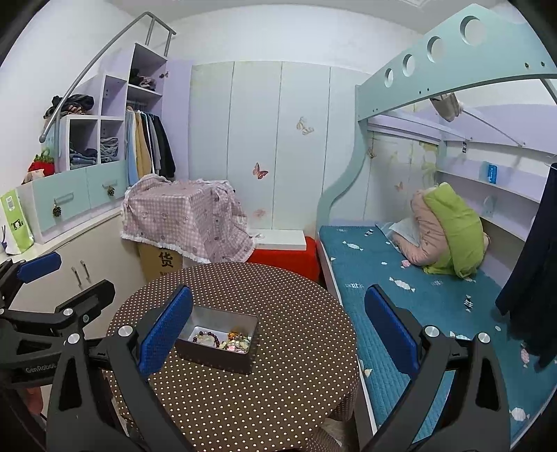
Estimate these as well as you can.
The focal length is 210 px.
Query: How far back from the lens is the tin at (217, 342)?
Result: 0.365 meters
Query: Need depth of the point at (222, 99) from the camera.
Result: 1.494 meters
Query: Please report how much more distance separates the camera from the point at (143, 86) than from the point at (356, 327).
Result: 0.403 meters
